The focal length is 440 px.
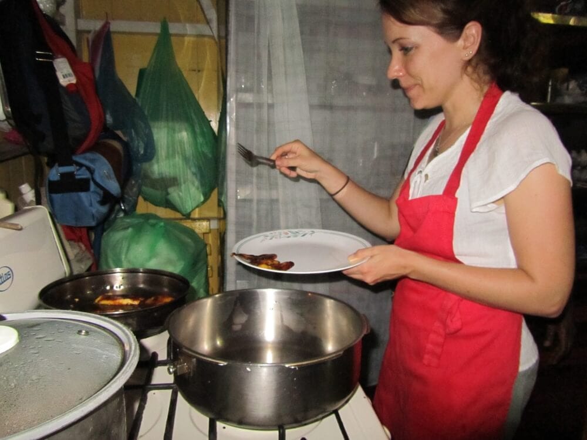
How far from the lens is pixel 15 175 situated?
1.70 m

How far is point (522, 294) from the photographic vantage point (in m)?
0.92

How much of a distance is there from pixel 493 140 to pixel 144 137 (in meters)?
1.60

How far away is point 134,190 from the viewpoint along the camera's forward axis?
2.17 meters

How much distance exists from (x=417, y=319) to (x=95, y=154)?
4.46ft

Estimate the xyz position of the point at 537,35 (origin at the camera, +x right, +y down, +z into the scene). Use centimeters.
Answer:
(62, -46, 110)

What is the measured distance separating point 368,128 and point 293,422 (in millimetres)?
1410

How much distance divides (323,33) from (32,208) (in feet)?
4.09

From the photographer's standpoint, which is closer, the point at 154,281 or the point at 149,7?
the point at 154,281

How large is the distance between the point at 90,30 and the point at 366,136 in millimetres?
1490

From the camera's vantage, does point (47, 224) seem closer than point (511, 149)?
No

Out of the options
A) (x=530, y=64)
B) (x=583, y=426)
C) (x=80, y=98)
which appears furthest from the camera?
(x=583, y=426)

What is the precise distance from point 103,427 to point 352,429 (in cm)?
47

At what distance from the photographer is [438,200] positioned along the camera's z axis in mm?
1062

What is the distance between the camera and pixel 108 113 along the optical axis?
2059 millimetres

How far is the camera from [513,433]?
3.74 feet

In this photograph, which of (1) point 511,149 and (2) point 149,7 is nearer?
(1) point 511,149

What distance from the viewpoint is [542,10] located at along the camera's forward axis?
6.84ft

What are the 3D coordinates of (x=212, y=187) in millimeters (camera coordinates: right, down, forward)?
(-417, -167, 2250)

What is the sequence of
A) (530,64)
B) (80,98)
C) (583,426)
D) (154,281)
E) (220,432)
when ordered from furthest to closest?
(583,426) → (80,98) → (154,281) → (530,64) → (220,432)

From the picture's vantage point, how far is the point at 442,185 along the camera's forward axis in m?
1.08

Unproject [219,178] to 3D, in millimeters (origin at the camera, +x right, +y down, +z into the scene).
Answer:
(-363, -205, 2145)

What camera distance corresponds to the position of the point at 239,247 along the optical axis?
1.34 meters
